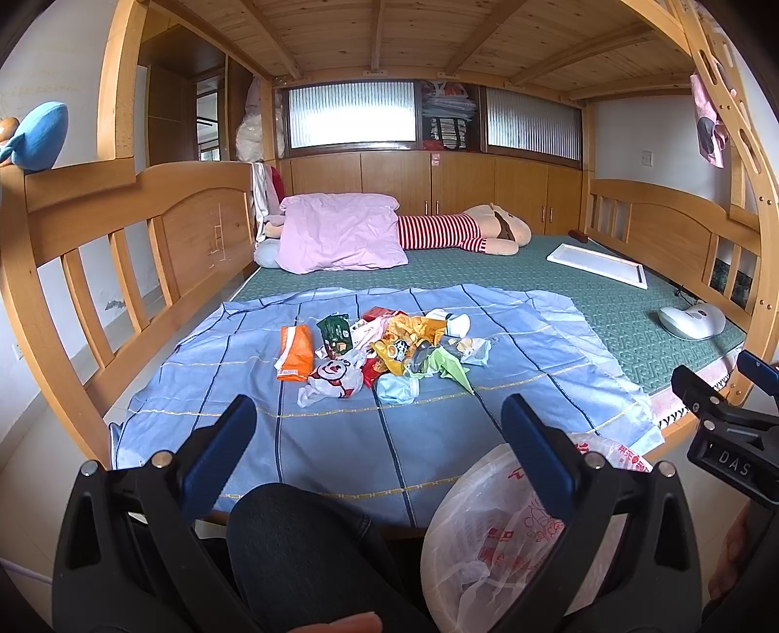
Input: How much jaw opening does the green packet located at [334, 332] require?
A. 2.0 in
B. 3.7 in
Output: A
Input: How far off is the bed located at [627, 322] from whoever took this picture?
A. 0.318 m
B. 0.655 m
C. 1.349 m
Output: B
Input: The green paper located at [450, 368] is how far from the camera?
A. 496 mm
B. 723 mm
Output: A
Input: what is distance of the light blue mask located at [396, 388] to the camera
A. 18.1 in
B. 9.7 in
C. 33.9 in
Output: A
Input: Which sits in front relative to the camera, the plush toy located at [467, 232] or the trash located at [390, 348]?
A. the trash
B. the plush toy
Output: A
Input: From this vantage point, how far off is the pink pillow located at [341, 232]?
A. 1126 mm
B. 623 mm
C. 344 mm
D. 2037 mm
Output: A
